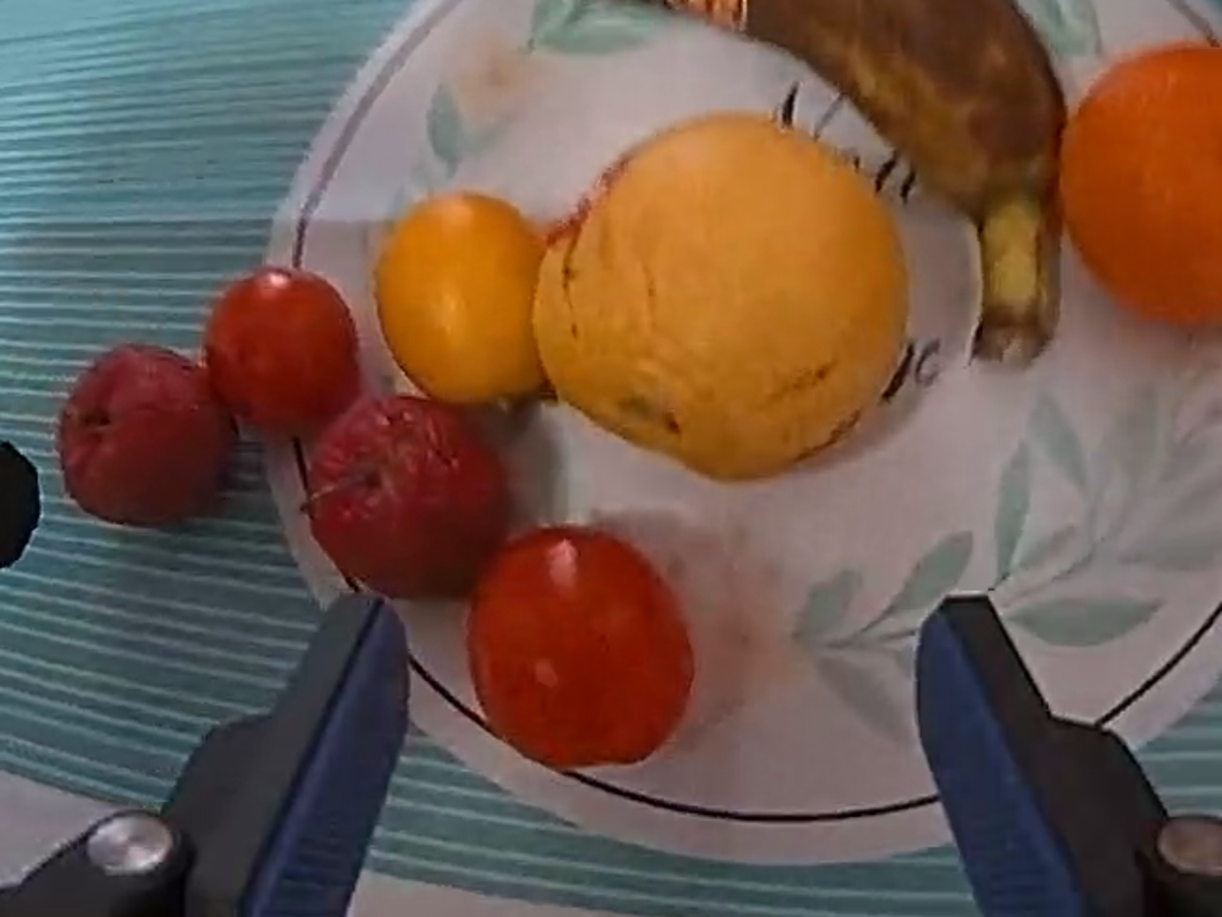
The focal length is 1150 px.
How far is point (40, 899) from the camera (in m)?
0.07
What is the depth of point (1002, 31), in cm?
18.3
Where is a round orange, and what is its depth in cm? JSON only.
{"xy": [1202, 183], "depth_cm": 15.9}
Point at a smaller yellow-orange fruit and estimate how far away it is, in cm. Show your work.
Pixel: (457, 291)
Endpoints: (459, 193), (459, 404)
Size in pixels = 404 - 193 = 211 px
Actual size: about 3.5 cm
Distance = focal length * actual size / size in pixels = 1150 * 3.5 / 211 = 19.1 cm
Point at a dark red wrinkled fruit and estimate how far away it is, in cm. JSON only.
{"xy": [140, 433], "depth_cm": 18.3}
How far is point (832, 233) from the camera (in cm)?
15.5
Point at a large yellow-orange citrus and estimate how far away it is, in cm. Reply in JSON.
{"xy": [723, 295], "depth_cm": 15.2}
